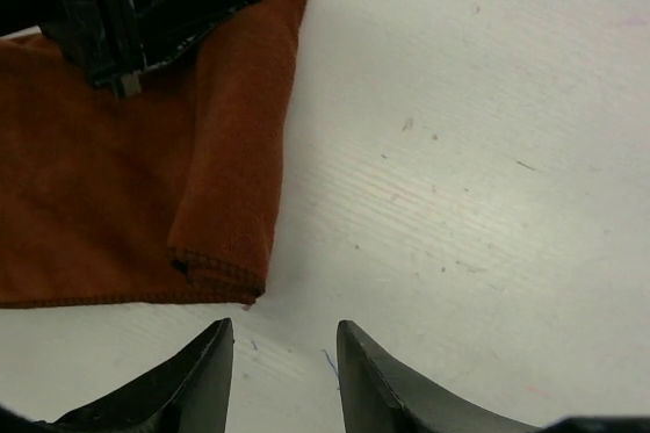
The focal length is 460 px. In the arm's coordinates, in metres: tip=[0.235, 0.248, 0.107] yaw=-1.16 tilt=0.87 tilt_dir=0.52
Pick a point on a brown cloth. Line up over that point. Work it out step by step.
Brown cloth: pixel (58, 193)
Going straight down, the gripper lands at: (310, 307)
Error right in the image ≈ -0.130 m
Error up in the image ≈ 0.061 m
Image right, in the arm's axes = (cos(yaw), sin(yaw)) = (cos(-1.16), sin(-1.16)) = (0.399, -0.917)
Image up, in the arm's axes = (-sin(yaw), cos(yaw)) = (0.917, 0.399)
Move = error right × image right + error up × image up = -0.130 × (0.399, -0.917) + 0.061 × (0.917, 0.399) = (0.004, 0.144) m
Goal = tip + move = (0.235, 0.248) + (0.004, 0.144) = (0.239, 0.392) m
Distance to move = √(0.004² + 0.144²) = 0.144 m
Lined up to begin with (within 0.02 m)? 0.144 ≥ 0.02, so no
